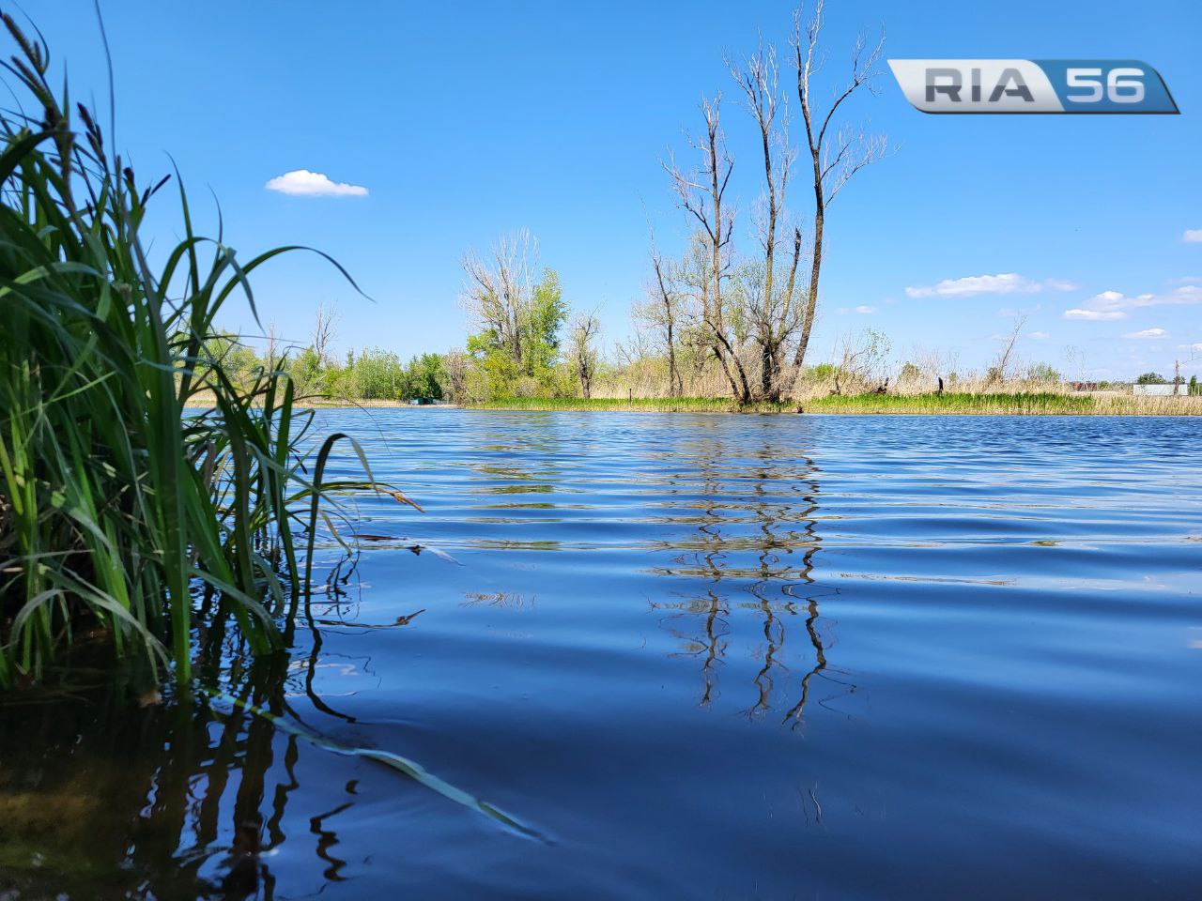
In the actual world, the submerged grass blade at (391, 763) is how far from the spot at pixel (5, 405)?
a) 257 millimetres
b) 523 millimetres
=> b)
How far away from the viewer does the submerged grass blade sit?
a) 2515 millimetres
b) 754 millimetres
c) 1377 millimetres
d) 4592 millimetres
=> b)
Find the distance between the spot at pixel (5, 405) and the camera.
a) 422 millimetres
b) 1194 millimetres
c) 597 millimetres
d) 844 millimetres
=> d)
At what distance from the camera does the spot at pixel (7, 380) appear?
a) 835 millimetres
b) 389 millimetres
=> a)
